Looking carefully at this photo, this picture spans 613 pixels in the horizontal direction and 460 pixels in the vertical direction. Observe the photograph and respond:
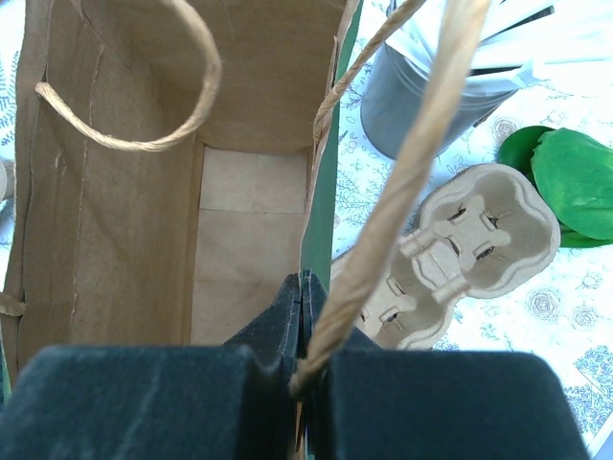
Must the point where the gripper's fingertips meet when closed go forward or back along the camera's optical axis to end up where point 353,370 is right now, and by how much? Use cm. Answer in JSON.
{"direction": "back", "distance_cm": 11.6}

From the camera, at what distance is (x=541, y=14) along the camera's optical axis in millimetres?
245

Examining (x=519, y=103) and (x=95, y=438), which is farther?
(x=519, y=103)

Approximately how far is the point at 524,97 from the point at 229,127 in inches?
12.17

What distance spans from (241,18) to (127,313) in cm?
18.8

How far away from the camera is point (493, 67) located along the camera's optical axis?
269mm

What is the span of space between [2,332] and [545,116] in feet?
1.551

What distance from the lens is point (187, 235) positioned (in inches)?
13.57

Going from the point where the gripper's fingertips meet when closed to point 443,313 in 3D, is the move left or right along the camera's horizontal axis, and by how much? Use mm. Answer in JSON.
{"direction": "right", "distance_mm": 117}

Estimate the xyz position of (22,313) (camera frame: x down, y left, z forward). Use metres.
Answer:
(0.032, 0.116, 0.152)

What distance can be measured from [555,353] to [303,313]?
0.380 m

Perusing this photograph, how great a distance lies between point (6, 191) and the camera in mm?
356

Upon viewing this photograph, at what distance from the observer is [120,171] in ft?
0.719

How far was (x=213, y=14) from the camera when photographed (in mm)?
188

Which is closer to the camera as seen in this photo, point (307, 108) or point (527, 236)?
point (307, 108)

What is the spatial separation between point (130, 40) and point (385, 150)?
9.93 inches

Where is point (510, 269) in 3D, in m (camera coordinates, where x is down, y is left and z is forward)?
(0.030, -0.172, 0.317)

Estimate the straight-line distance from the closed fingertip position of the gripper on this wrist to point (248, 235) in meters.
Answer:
0.234

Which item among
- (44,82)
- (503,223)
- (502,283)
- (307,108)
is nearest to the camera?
(44,82)

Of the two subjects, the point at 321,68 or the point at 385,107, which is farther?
the point at 385,107

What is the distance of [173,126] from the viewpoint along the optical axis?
0.275 m

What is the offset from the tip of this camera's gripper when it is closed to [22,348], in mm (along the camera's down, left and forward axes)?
(28, 115, 3)

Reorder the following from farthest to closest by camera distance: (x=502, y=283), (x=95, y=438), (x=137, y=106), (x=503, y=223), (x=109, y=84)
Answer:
(x=503, y=223) → (x=502, y=283) → (x=137, y=106) → (x=109, y=84) → (x=95, y=438)

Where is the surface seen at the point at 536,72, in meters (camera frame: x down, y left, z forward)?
(-0.076, -0.108, 0.175)

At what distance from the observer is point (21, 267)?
0.493 feet

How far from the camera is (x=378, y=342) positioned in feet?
1.129

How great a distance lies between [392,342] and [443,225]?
121mm
